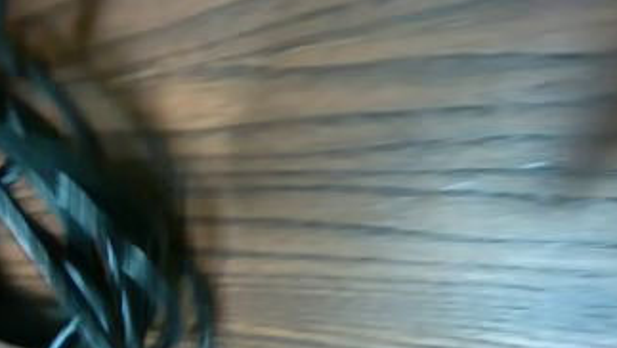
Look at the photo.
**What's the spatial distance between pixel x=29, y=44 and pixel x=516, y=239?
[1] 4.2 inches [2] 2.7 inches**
1

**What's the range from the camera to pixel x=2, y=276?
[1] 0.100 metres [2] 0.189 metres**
2

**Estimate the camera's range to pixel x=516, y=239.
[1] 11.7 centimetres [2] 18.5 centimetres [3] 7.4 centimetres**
1

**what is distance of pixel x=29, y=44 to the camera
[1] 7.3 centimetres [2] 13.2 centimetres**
2

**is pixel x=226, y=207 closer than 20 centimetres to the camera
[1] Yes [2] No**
1

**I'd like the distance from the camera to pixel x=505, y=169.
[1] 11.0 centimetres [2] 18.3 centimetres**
1

